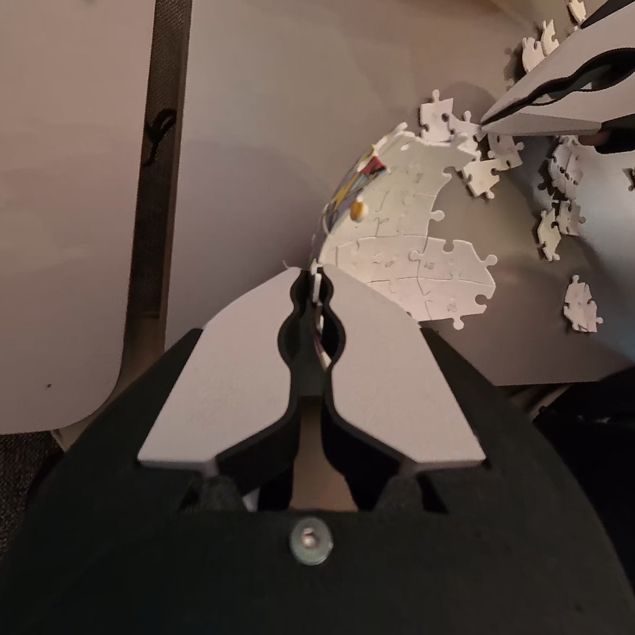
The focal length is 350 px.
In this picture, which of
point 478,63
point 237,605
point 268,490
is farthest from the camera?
point 478,63

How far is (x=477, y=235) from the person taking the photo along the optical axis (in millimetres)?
245

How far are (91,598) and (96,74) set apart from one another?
0.611 ft

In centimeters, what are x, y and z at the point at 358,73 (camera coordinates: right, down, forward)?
(2.4, -14.3, 19.4)

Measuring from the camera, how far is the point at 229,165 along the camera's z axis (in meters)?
0.163

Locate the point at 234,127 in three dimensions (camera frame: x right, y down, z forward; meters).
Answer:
(-0.040, -0.093, 0.164)

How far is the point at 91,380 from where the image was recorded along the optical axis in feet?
0.500

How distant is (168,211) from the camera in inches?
6.21

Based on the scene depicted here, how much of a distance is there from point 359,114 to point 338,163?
3.4 centimetres

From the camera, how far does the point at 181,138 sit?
15.3cm

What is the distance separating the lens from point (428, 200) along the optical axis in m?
0.171

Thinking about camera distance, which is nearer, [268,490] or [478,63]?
[268,490]

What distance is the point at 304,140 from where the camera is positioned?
181mm

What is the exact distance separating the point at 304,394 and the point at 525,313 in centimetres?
19.2

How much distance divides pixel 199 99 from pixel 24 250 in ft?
0.325

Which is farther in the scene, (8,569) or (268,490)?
(268,490)

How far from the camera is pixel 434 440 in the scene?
68 mm

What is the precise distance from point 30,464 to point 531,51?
0.973 m

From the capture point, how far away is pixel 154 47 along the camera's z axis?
15.7 centimetres

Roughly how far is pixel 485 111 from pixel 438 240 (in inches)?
5.27

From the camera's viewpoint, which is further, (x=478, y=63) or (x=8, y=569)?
(x=478, y=63)

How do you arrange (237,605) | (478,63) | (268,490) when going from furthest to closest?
(478,63) → (268,490) → (237,605)

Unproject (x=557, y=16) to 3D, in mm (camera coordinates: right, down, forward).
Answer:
(201, -254, 280)
